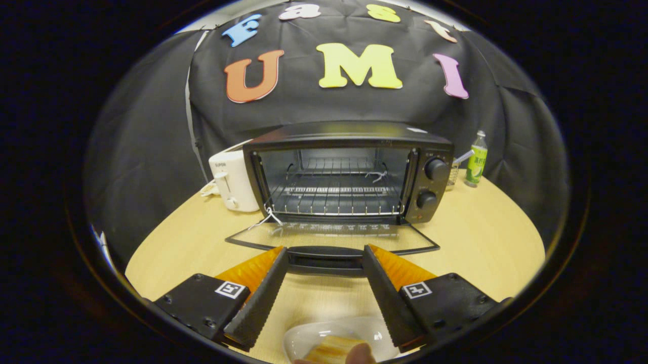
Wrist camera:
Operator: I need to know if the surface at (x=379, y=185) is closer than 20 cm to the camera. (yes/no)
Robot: no
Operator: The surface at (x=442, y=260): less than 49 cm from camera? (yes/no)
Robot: yes
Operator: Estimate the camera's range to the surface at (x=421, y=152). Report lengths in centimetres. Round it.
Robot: 20 cm
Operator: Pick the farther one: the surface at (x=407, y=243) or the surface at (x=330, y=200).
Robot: the surface at (x=330, y=200)
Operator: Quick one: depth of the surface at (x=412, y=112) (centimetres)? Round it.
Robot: 55 cm
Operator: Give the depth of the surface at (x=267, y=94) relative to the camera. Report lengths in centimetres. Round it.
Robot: 57 cm
